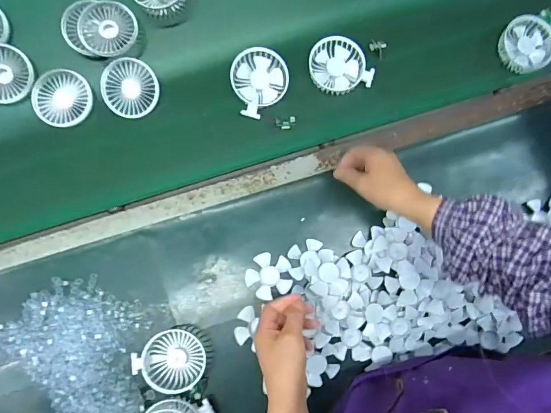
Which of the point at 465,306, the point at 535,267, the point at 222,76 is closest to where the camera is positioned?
the point at 535,267

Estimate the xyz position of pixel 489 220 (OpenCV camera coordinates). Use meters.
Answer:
(0.231, 0.015, 0.398)

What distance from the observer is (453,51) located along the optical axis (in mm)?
659

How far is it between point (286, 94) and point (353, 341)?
41.2 cm

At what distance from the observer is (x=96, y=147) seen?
2.193ft

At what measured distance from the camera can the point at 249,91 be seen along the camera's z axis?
0.64 metres

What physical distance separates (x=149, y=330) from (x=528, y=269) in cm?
51.9

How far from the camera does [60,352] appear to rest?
1.936 ft

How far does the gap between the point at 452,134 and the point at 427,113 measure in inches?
2.22

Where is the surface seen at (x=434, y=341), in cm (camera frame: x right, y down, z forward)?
(25.7, 21.7, 58.8)

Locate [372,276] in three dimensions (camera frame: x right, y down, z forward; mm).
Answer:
(157, 112, 601)

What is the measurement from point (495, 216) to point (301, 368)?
27.8 cm

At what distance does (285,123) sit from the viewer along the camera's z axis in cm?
64.4

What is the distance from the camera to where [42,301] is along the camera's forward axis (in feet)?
2.00

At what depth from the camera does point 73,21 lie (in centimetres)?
67.8

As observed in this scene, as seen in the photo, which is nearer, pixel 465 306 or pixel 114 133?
pixel 465 306

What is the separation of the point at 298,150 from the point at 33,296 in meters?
0.46

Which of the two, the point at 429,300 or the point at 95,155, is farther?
the point at 95,155

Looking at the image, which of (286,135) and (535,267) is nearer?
(535,267)

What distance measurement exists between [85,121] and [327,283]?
46.3 centimetres

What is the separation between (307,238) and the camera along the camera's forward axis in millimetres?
618

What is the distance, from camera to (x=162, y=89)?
0.65 meters

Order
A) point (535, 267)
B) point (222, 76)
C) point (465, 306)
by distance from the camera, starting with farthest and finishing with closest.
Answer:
1. point (222, 76)
2. point (465, 306)
3. point (535, 267)
